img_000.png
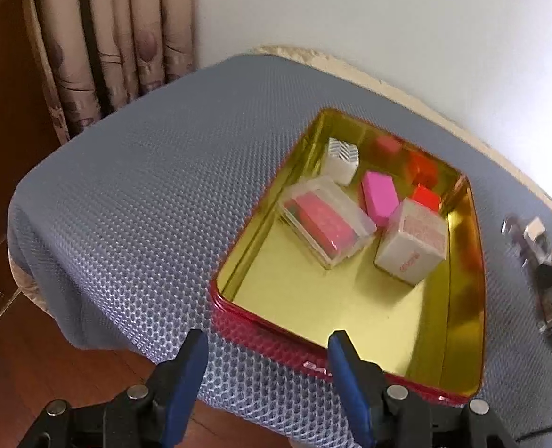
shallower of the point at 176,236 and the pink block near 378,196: point at 176,236
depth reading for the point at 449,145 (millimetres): 406
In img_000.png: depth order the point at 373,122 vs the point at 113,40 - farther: point at 113,40
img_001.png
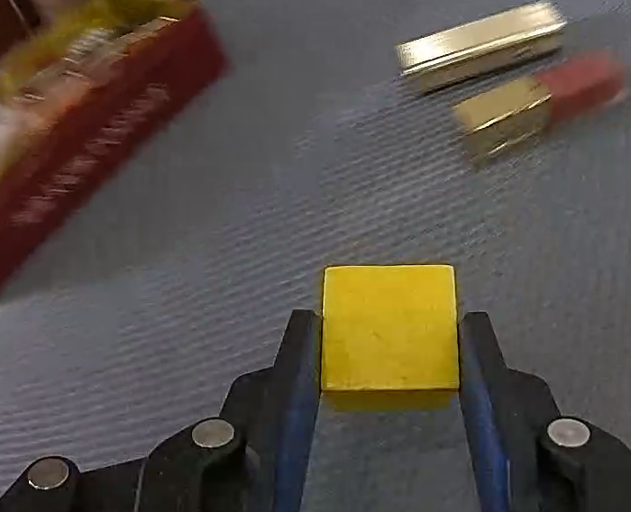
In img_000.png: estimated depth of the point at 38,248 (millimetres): 246
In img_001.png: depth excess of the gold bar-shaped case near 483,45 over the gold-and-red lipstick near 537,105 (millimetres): 38
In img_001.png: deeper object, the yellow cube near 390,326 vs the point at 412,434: point at 412,434
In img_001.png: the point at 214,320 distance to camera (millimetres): 227
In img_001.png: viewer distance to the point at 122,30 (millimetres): 409
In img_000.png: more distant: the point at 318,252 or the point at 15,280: point at 15,280
